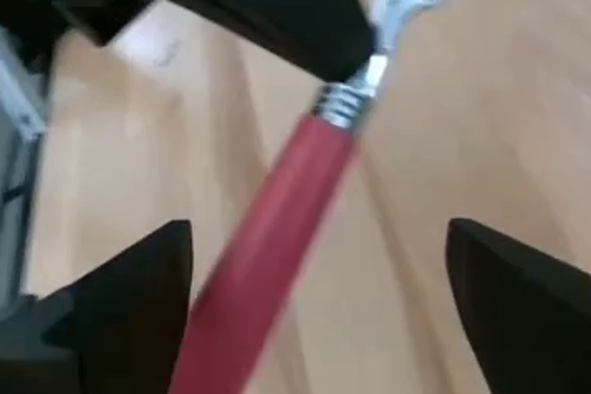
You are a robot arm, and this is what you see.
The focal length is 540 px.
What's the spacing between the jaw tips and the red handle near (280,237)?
Approximately 0.3 inches.
